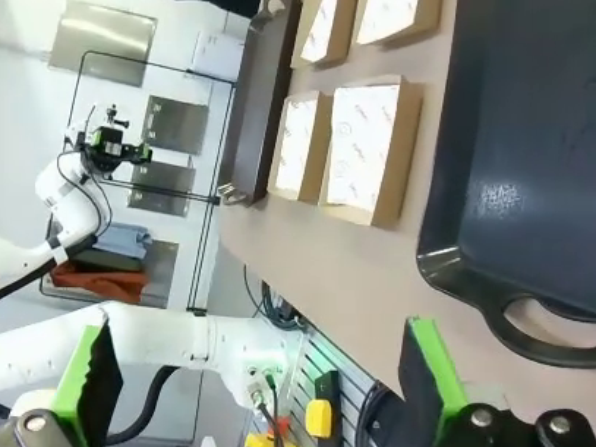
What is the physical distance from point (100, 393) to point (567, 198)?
291 mm

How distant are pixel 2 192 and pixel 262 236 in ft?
11.82

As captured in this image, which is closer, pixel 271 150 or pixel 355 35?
pixel 355 35

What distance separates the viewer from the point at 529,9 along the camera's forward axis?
34.7 cm

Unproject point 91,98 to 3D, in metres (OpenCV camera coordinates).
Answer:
(-1.591, -0.954, 3.816)

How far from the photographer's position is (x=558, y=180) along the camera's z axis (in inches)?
12.30

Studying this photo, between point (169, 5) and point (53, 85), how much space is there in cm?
112.1

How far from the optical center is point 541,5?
1.104 feet

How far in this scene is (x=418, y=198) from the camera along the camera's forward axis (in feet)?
1.53

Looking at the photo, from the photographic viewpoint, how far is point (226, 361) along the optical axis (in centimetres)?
99.0

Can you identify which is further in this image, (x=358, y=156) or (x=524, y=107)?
(x=358, y=156)

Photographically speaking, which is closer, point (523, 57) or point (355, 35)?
point (523, 57)

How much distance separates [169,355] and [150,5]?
3612 mm

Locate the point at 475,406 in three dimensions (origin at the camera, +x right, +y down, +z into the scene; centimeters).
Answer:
(3.7, 3.8, 10.2)

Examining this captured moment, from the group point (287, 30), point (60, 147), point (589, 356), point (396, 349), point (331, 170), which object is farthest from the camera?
point (60, 147)

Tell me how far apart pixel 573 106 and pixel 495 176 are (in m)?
0.08

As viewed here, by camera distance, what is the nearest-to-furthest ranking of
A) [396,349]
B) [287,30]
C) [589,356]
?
[589,356], [396,349], [287,30]

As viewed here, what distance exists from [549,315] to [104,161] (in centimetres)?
88.8

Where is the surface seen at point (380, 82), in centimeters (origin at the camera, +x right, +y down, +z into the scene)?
(8.3, -13.9, 51.3)

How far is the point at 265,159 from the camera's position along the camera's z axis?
2.824 ft

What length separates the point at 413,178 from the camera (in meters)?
0.48

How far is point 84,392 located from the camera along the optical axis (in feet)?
0.34

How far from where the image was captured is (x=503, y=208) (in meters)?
0.36
